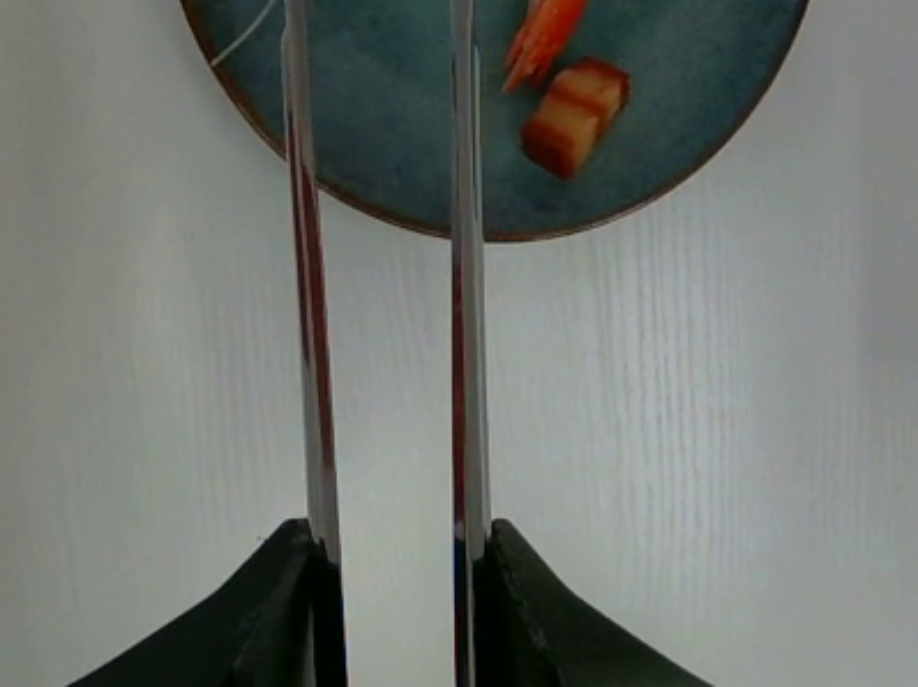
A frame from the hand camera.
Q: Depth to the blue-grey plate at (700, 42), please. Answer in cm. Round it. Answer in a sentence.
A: The camera sees the blue-grey plate at (700, 42) at a depth of 30 cm.
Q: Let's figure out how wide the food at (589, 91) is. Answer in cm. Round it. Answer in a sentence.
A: The food at (589, 91) measures 2 cm across.
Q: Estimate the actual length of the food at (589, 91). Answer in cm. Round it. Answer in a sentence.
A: The longest measurement of the food at (589, 91) is around 4 cm.
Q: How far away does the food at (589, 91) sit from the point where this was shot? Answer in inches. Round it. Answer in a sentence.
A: The food at (589, 91) sits 11 in from the camera.
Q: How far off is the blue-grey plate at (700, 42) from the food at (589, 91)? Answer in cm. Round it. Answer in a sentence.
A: In the real scene, the food at (589, 91) and the blue-grey plate at (700, 42) are separated by 5 cm, point to point.
